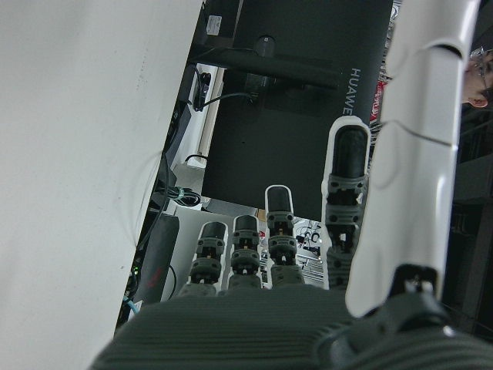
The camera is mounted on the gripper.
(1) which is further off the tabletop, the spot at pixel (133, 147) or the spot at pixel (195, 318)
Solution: The spot at pixel (195, 318) is higher.
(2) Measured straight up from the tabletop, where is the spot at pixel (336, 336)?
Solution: Its height is 9.2 in.
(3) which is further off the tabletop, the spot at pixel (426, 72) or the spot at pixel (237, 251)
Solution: The spot at pixel (426, 72) is higher.
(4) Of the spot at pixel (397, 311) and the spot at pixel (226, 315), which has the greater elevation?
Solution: It's the spot at pixel (397, 311).
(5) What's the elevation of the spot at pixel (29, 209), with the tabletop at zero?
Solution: It's 0.0 in up.
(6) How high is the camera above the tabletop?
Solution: The camera is at 8.6 in.
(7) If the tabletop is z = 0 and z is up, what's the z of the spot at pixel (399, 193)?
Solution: Its height is 9.5 in.
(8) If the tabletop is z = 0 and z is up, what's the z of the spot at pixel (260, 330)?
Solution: It's 8.6 in up.
